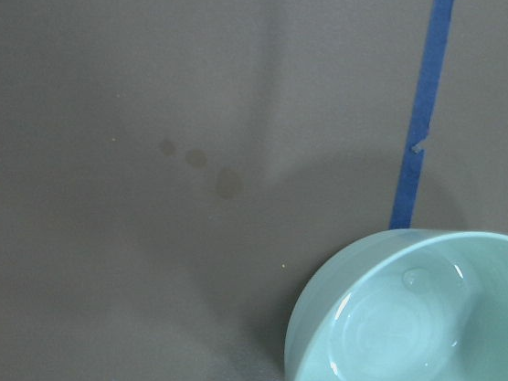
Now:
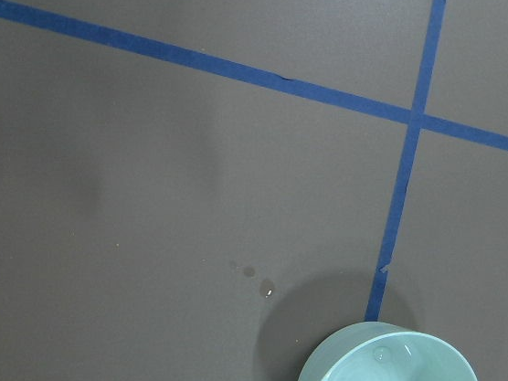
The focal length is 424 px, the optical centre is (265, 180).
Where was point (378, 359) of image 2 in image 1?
[411, 286]
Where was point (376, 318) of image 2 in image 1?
[408, 224]
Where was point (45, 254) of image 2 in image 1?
out of view
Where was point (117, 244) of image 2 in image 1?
out of view
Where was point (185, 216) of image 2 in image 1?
[73, 64]
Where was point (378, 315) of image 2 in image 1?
[411, 220]
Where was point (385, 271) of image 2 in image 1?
[419, 151]
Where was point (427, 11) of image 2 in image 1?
out of view
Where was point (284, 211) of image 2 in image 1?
[248, 53]
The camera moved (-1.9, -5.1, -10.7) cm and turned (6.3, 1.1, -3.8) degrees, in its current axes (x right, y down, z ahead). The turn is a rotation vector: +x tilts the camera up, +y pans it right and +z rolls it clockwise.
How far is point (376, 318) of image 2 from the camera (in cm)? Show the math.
Same point in image 1: (408, 224)
Lens distortion: small
Without the rotation = (408, 224) rotated by (-6.3, -1.1, 3.8) degrees = (397, 281)
Disparity in y = 281 - 318 = -37 px
Pixels from centre = 281 - 180 = 101 px
Depth = (focal length · move down - pixels from centre · move ahead) / disparity = (424 · (-5.1) - 101 · (-10.7)) / (-37) = (-2162.4 - (-1080.7)) / (-37) = -1081.7 / (-37) = 29.2 cm
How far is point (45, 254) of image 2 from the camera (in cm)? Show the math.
Same point in image 1: out of view, so can't triangulate
Depth ≈ 24.3 cm
